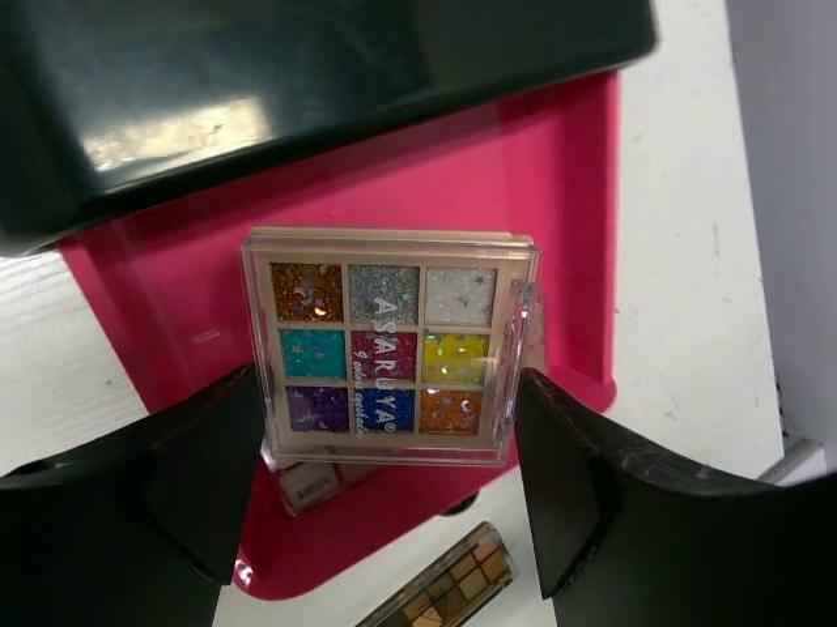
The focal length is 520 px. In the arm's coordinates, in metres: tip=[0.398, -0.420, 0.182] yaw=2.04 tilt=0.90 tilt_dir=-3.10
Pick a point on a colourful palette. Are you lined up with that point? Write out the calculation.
Colourful palette: at (387, 348)
Spot straight below the gripper: (390, 376)
Offset right in the image ≈ -0.006 m
Offset up in the image ≈ 0.010 m
Image right, in the arm's axes = (cos(yaw), sin(yaw)) = (cos(2.04), sin(2.04)) = (-0.452, 0.892)
Image up, in the arm's axes = (-sin(yaw), cos(yaw)) = (-0.892, -0.452)
Move = offset right × image right + offset up × image up = -0.006 × (-0.452, 0.892) + 0.010 × (-0.892, -0.452) = (-0.006, -0.010) m
Target = tip + move = (0.398, -0.420) + (-0.006, -0.010) = (0.392, -0.430) m
Distance to move = √((-0.006)² + (-0.010)²) = 0.012 m
Lined up (within 0.02 m)? 0.012 < 0.02, so yes
